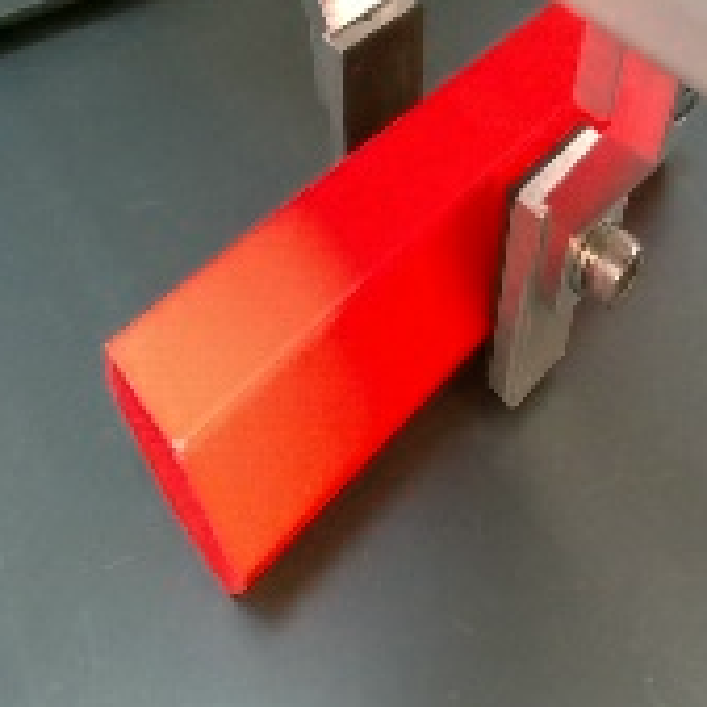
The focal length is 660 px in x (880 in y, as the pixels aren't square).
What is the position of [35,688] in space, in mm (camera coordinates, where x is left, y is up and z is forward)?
(55, -44, 114)

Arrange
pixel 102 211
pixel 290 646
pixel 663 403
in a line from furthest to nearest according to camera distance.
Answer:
pixel 102 211 → pixel 663 403 → pixel 290 646

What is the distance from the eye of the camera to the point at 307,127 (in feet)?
0.62

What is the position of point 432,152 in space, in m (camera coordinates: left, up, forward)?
(-0.016, 0.030, 0.134)

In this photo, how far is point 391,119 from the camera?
15.3 centimetres

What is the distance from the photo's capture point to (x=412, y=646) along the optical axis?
0.12 m

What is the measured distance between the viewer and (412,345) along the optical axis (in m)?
0.13

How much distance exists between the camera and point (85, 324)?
0.15 metres

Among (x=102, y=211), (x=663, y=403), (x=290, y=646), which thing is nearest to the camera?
(x=290, y=646)

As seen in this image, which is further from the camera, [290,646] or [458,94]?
[458,94]

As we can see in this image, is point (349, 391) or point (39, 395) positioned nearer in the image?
point (349, 391)

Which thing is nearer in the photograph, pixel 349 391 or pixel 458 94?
pixel 349 391

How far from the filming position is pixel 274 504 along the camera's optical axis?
117mm

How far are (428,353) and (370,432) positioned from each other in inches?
0.67

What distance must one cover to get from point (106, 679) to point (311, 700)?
36 mm

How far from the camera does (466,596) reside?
119 millimetres

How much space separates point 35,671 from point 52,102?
0.13m

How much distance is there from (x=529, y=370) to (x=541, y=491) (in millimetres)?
19

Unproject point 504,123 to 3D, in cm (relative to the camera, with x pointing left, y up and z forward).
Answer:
(-3.2, 3.6, 13.8)

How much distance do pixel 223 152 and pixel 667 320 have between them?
0.393 feet

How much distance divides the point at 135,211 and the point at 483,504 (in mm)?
105

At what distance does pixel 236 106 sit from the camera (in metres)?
0.19

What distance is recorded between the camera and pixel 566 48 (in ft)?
0.50
